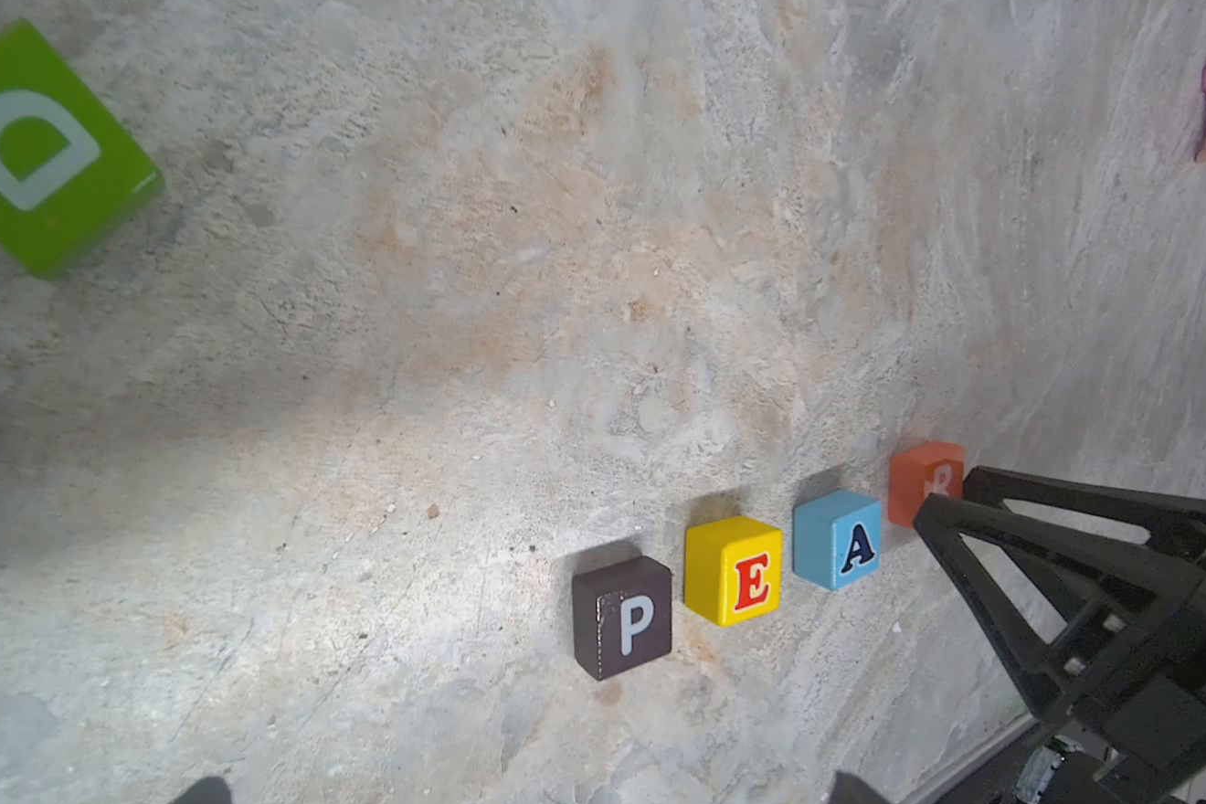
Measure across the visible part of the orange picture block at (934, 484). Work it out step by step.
Physical size ≈ 3.3 cm
Edges: (890, 481), (962, 487)
Size in the image = √((962 - 890)² + (487 - 481)²) = 72 px
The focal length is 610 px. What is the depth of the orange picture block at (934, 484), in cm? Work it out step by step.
Depth = focal length · physical size / size in the image = 610 · 3.3 / 72 = 28.0 cm
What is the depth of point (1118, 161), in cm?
31.7
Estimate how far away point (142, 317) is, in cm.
13.1
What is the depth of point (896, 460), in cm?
26.8
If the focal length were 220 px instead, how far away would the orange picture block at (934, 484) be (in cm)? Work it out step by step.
Depth = focal length · physical size / size in the image = 220 · 3.3 / 72 = 10.1 cm
